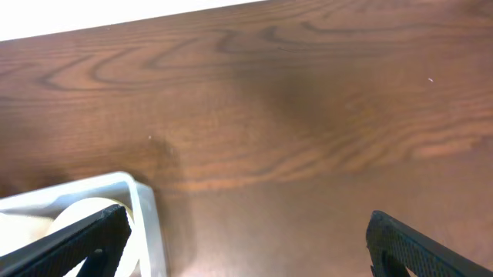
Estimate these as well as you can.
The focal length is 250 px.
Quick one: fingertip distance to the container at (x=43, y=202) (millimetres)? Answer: 337 mm.
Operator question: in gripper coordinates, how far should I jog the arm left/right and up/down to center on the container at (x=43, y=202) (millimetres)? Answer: 254 mm to the left and 133 mm down.
